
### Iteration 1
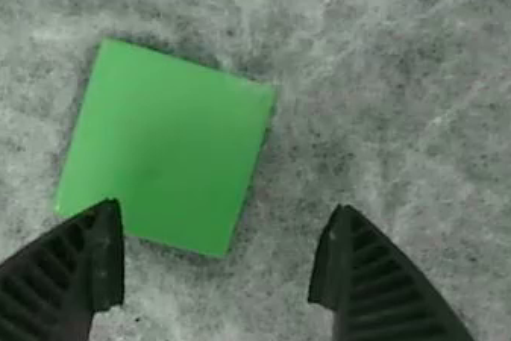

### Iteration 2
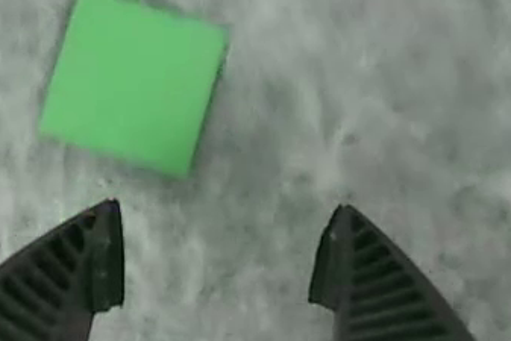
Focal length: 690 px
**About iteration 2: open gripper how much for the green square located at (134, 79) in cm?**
3.7

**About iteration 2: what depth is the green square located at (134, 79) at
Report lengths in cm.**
16.1

